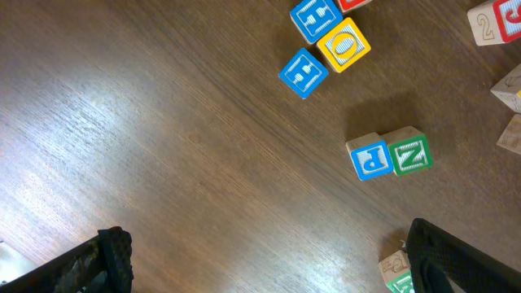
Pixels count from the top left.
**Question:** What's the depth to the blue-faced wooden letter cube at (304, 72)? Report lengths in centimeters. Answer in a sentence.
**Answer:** The camera is separated from the blue-faced wooden letter cube at (304, 72) by 21.5 cm.

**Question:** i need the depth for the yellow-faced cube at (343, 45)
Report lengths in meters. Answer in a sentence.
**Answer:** The range from the camera to the yellow-faced cube at (343, 45) is 0.204 m.

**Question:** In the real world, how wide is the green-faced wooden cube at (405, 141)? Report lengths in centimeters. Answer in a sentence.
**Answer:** The estimated width of the green-faced wooden cube at (405, 141) is 3.0 cm.

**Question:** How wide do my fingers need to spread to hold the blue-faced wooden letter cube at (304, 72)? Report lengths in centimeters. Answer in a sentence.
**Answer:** The blue-faced wooden letter cube at (304, 72) has a width of 2.9 cm.

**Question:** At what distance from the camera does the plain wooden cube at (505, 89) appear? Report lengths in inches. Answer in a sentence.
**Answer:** The distance from the camera to the plain wooden cube at (505, 89) is 8.2 in.

